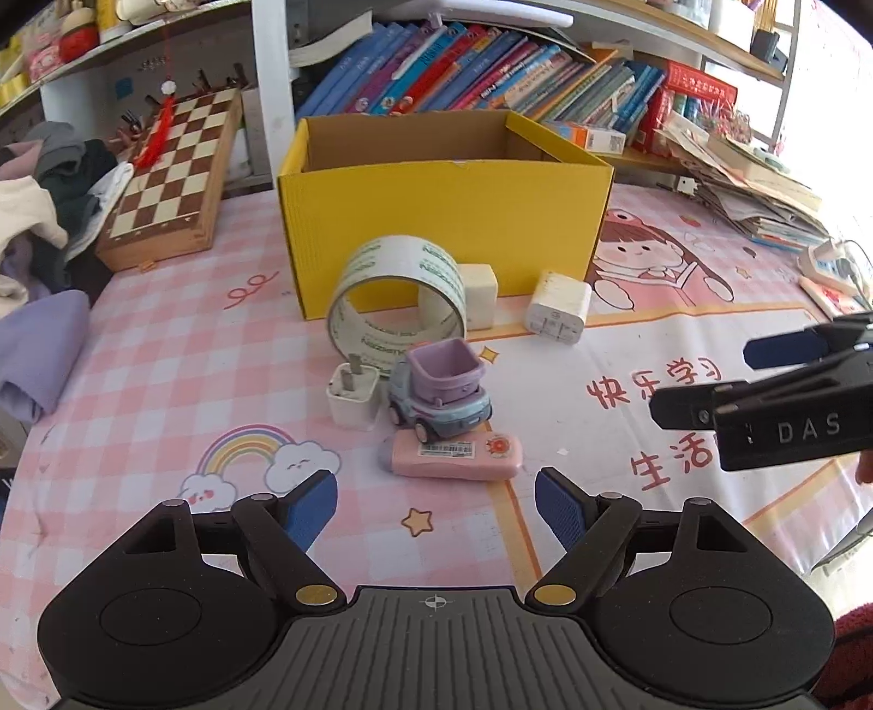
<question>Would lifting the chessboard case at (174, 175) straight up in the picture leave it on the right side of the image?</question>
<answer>No</answer>
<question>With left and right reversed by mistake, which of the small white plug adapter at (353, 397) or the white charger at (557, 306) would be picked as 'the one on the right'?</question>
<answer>The small white plug adapter</answer>
